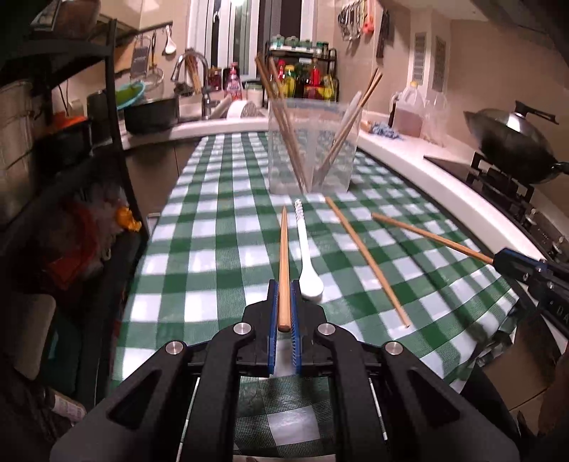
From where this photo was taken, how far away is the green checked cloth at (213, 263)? 225 mm
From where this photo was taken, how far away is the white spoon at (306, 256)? 234 mm
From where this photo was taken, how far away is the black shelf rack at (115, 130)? 540 mm
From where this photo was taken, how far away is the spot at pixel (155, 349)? 139 mm
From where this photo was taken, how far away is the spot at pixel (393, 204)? 352 mm
